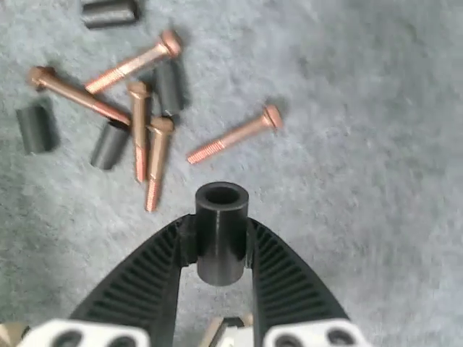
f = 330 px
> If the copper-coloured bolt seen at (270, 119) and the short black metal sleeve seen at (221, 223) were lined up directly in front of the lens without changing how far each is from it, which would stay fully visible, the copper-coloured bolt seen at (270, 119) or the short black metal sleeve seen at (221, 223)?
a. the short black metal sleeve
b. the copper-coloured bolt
a
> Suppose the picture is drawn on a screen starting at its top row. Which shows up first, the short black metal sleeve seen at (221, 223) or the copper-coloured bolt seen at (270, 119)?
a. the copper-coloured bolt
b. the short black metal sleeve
a
